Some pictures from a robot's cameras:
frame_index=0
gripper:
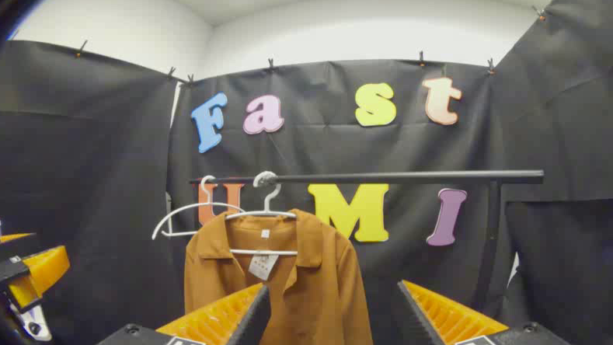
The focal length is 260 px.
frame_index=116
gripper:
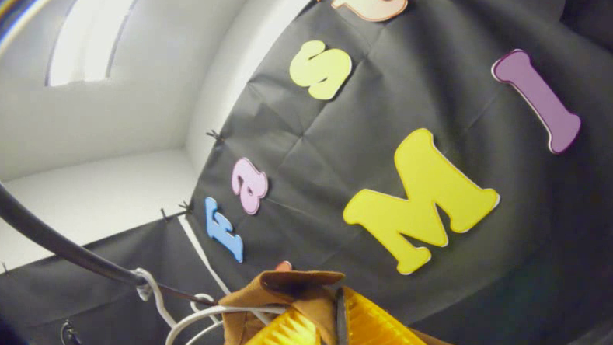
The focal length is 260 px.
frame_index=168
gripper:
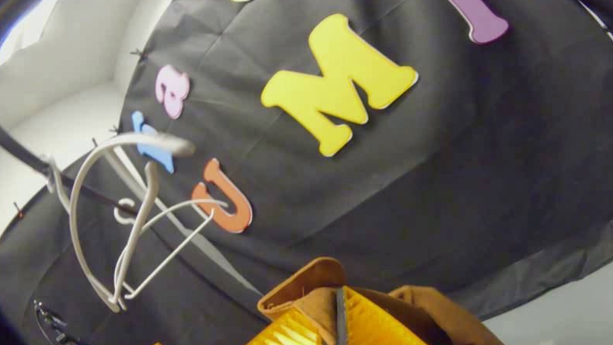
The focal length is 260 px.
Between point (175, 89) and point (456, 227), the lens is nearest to point (456, 227).
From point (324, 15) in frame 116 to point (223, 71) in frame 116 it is one hundred twenty-two centimetres.
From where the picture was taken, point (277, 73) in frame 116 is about ninety-two centimetres away.
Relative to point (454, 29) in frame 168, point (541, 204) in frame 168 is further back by eight centimetres.
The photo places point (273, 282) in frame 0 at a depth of fifty-three centimetres.
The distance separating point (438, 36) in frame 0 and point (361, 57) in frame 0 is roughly sixty-nine centimetres.
